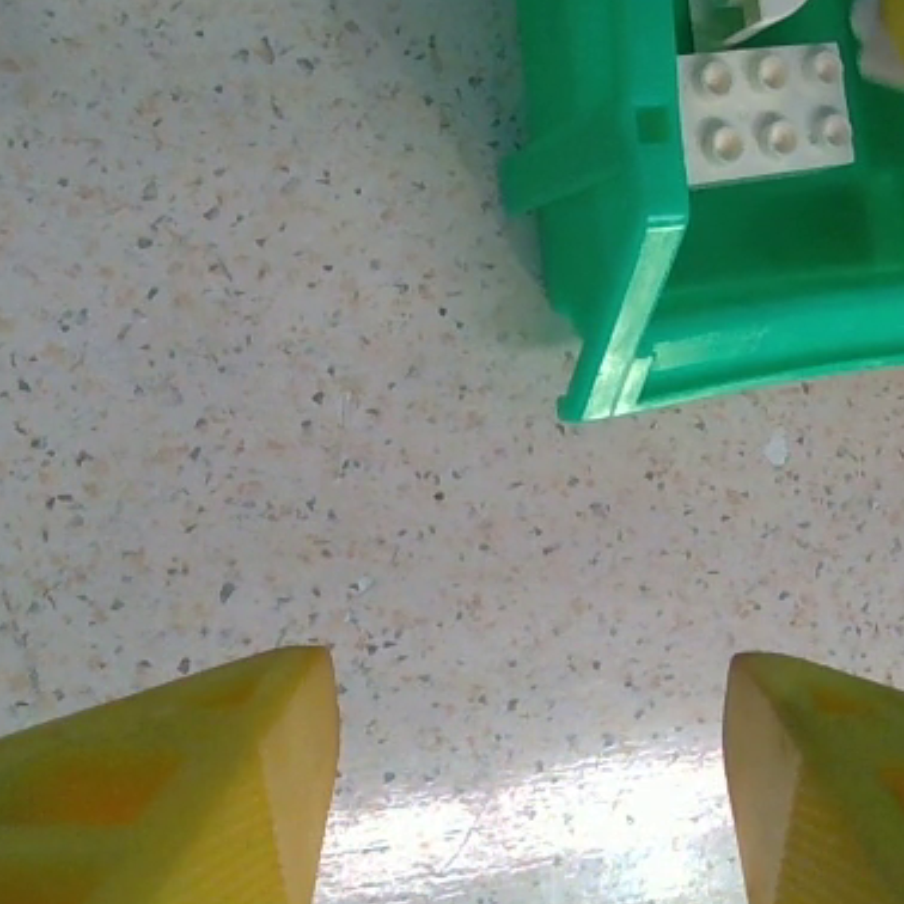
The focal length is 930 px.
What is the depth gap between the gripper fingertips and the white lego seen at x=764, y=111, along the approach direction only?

16.9 centimetres.

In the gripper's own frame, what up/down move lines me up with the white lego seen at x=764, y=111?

Up: 2.3 centimetres.

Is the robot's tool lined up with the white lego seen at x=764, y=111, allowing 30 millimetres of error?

Nope.

